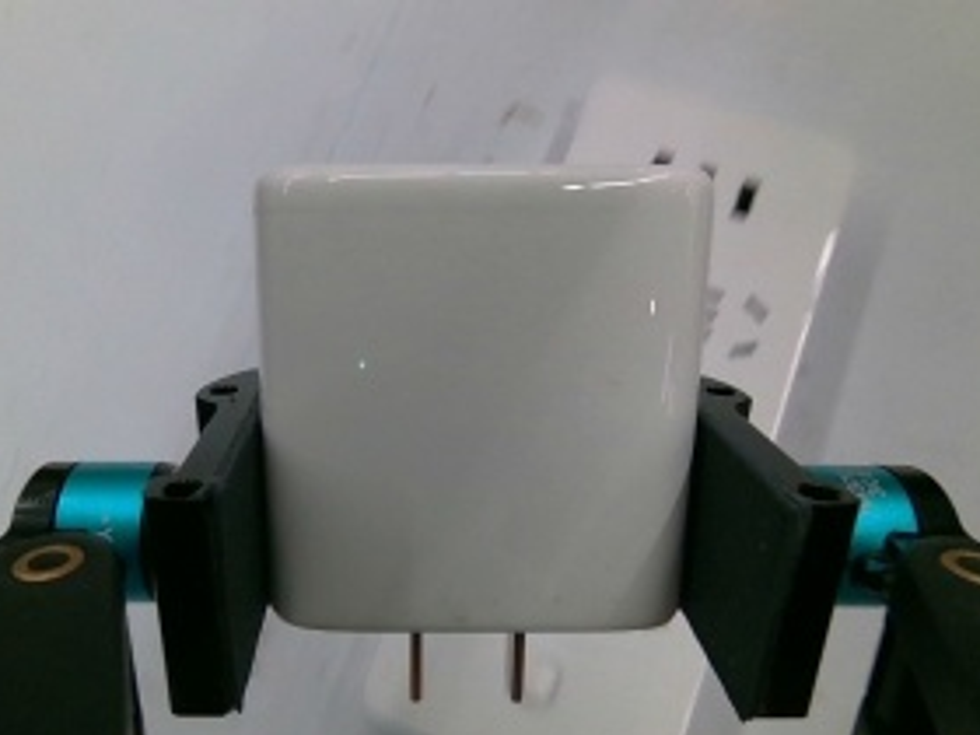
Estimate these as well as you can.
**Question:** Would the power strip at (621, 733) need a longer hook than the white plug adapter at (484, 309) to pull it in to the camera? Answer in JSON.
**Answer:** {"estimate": "yes"}

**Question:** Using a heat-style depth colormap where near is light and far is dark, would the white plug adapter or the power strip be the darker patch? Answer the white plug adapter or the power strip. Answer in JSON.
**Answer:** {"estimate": "the power strip"}

